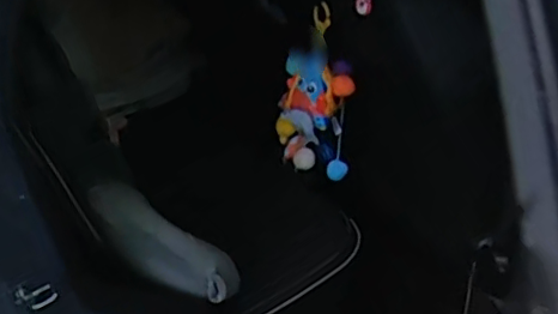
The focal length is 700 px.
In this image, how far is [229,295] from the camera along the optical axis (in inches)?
44.38

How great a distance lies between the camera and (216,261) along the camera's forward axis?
1.12m

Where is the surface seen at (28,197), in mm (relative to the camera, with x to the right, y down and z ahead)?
(-292, 47, 816)

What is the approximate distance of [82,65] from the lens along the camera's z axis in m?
1.70

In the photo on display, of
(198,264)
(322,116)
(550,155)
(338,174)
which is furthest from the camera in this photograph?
(338,174)

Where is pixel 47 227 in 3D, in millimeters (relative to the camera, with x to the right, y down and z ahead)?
(-279, 84, 844)

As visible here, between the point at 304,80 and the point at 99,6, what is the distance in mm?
585

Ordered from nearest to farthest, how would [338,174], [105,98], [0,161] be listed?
[0,161] < [338,174] < [105,98]

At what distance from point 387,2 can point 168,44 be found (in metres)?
0.73

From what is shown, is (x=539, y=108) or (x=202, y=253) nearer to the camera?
(x=539, y=108)

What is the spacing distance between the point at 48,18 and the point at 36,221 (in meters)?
0.86

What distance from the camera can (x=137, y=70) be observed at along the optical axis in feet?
6.00

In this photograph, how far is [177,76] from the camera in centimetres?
192.2

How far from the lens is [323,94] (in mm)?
1455

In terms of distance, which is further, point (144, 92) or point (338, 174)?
point (144, 92)

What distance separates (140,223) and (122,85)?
0.79 meters

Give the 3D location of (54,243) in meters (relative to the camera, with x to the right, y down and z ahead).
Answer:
(-0.274, 0.106, 0.855)

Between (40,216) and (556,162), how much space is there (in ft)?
2.21

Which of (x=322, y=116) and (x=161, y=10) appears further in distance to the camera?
(x=161, y=10)

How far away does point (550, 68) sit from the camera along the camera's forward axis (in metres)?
0.29

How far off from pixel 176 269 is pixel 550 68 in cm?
87.4

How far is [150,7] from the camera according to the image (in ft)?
5.99

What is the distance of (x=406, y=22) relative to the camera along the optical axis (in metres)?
1.35
